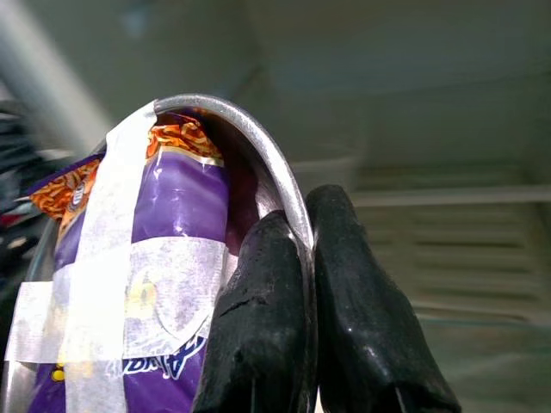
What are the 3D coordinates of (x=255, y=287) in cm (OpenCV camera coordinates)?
(-0.4, 1.5, 6.3)

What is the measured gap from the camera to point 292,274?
66 millimetres

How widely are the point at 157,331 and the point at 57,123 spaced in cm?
17.8

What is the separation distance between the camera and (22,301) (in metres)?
0.156

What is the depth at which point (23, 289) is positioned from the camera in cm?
15.9

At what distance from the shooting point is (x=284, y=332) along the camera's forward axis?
5.6 cm

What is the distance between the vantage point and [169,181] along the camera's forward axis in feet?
0.366

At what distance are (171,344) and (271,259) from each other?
49 mm

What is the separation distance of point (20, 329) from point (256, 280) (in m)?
0.141

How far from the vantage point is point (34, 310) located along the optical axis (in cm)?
14.9

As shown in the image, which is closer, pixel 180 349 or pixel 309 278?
pixel 309 278

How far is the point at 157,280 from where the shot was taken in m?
0.103

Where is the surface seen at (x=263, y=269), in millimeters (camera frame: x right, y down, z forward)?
(-2, 12, 66)

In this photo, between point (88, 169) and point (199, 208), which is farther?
point (88, 169)

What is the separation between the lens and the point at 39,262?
0.161 m

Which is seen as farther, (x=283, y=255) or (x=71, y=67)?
(x=71, y=67)
